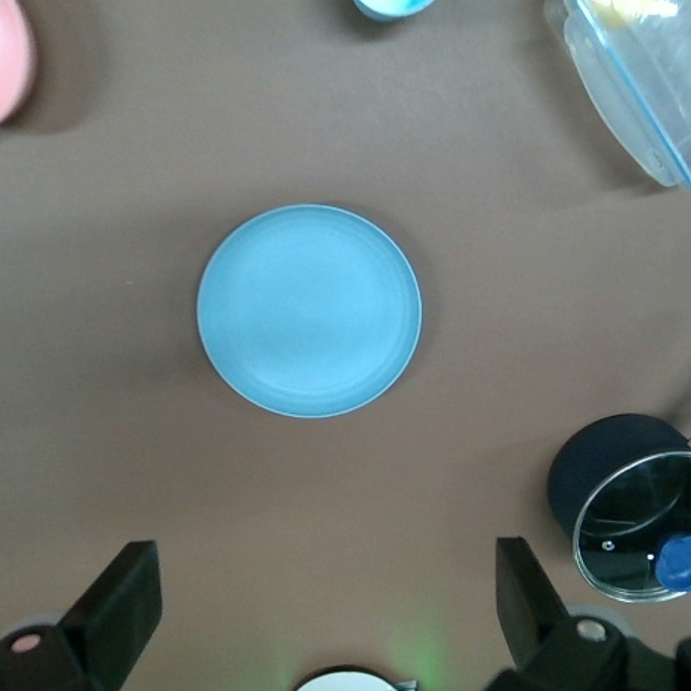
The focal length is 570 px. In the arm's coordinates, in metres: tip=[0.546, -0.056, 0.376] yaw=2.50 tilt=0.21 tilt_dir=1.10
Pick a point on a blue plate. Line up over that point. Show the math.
Blue plate: at (309, 295)
Where the gripper would land: (335, 270)
Gap right in the picture ≈ -0.023 m
Gap up in the picture ≈ -0.022 m
Picture right, in the arm's axes = (cos(yaw), sin(yaw)) = (cos(2.50), sin(2.50)) = (-0.801, 0.598)
Picture up, in the arm's axes = (-sin(yaw), cos(yaw)) = (-0.598, -0.801)
Move = gap right × picture right + gap up × picture up = -0.023 × (-0.801, 0.598) + (-0.022) × (-0.598, -0.801) = (0.032, 0.004) m
Target = tip + move = (0.546, -0.056) + (0.032, 0.004) = (0.578, -0.052) m
Length of the move = √(0.032² + 0.004²) = 0.032 m
Lined up before the move (within 0.02 m)? 0.032 ≥ 0.02, so no
